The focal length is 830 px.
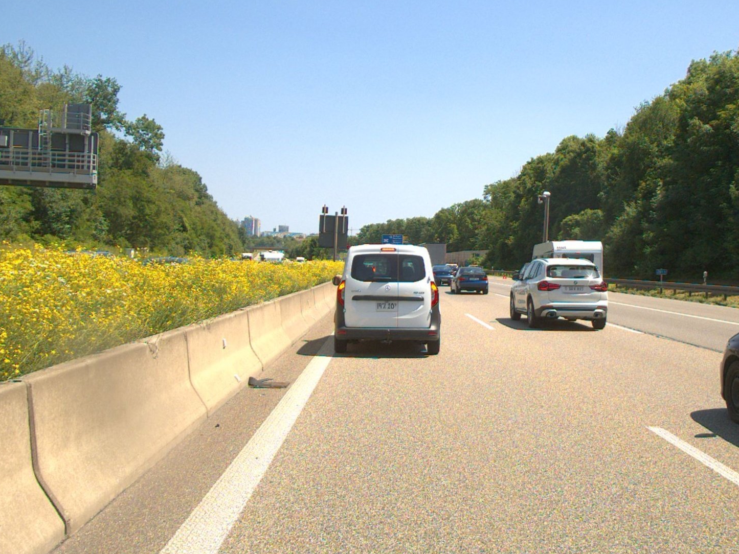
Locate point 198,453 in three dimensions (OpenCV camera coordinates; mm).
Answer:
(-1367, 1340, 6711)

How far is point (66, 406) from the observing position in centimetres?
504

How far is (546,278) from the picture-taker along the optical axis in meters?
19.5

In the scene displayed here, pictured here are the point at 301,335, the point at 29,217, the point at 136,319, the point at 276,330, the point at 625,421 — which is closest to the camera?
the point at 136,319

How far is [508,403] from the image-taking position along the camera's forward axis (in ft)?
29.8

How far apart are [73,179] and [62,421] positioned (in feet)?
167

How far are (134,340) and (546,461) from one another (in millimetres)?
3393

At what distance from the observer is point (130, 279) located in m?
7.91

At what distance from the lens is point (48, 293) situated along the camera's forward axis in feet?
18.3

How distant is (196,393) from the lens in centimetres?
792

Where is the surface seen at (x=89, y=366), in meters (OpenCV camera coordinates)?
(-1.81, 0.55, 5.46)

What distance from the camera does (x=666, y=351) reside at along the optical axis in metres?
14.7

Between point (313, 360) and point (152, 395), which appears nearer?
point (152, 395)

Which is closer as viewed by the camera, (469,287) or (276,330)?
(276,330)

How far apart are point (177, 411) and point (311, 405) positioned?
1965 millimetres

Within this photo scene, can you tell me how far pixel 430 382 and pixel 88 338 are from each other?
560 cm

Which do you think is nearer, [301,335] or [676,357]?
[676,357]

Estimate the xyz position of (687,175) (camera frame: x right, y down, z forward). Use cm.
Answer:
(2210, -677, 5631)

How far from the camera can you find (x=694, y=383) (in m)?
10.6

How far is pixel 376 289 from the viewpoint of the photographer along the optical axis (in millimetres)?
13107

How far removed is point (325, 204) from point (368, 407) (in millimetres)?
44133

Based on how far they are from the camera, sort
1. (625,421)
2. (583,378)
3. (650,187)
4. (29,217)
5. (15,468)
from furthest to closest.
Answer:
(29,217) → (650,187) → (583,378) → (625,421) → (15,468)

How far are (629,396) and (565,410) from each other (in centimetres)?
137
